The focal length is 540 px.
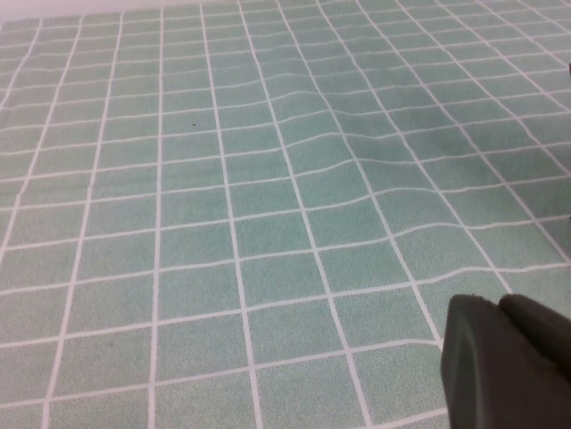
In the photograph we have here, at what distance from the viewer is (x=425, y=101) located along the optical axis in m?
0.445

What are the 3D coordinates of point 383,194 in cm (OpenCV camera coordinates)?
(6.5, -1.7, 34.6)

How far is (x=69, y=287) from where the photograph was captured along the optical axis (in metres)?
0.292

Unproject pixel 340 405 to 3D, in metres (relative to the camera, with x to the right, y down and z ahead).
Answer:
(0.025, 0.079, 0.232)

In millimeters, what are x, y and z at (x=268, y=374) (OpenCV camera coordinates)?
(-6, 69, 245)

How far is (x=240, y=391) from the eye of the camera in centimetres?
23.9

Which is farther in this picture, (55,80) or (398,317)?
(55,80)

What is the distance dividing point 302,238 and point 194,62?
285mm

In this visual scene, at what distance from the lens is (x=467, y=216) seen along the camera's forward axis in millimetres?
327

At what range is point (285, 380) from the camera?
24.3 centimetres

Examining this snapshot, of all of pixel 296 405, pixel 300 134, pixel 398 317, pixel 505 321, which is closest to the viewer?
pixel 505 321

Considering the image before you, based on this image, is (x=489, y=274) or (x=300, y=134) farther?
(x=300, y=134)

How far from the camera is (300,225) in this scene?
0.325m

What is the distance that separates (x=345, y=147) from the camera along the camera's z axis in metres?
0.393

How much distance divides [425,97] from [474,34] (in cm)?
15.0

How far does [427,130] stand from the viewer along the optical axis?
41.0cm

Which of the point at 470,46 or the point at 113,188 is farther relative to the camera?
the point at 470,46

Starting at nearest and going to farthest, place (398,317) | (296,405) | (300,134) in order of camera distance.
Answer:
(296,405) < (398,317) < (300,134)

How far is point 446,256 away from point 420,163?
0.097 m

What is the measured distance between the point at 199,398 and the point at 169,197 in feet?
0.502

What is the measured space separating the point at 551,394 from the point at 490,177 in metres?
0.307

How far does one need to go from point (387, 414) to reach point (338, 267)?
0.290ft

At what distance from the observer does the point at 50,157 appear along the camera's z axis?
1.310ft
